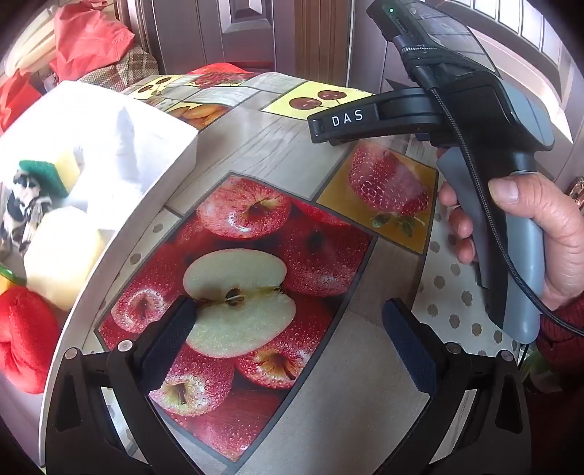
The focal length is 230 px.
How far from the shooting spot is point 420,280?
0.118m

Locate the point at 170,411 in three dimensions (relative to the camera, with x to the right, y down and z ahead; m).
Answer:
(-0.063, 0.092, 0.080)

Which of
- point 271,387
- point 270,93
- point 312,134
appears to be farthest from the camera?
point 270,93

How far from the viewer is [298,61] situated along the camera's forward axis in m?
0.366

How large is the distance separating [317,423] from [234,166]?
0.188m

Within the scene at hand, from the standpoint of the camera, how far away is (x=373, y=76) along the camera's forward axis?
404 millimetres

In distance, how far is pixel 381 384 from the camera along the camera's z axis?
89mm

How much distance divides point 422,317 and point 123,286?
18.8cm

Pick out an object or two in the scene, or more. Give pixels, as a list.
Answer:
- pale yellow sponge [60, 256]
- green-and-yellow scouring sponge [55, 175]
- white box [114, 232]
- black-and-white cow plush [22, 216]
- red plush [26, 336]

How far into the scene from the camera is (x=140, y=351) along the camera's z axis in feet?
0.202

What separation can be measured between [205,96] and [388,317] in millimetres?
359

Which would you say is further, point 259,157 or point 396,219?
point 259,157

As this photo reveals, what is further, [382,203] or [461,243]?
[382,203]

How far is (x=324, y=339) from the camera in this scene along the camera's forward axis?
4.16 inches

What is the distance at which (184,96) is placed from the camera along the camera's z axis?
0.288m

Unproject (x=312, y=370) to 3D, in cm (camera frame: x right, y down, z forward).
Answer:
(1.1, 6.5, 9.7)

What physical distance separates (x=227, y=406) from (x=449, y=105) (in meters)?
0.172

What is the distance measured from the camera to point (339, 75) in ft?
1.154
